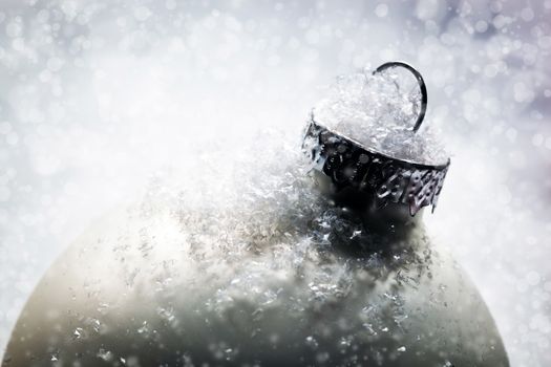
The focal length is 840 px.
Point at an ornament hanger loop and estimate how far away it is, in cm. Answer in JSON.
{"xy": [420, 87], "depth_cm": 12.6}
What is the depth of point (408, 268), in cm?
12.1
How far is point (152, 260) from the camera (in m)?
0.116
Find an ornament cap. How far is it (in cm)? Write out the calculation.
Position in the image: (376, 164)
Opposite edges: (304, 137), (441, 187)
Span in the image = √((441 - 304)² + (187 - 137)²) = 146 px
Real span ≈ 2.1 cm
Depth = focal length × real span / span in the image = 840 × 2.1 / 146 = 12.1 cm
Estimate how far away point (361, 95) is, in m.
0.127
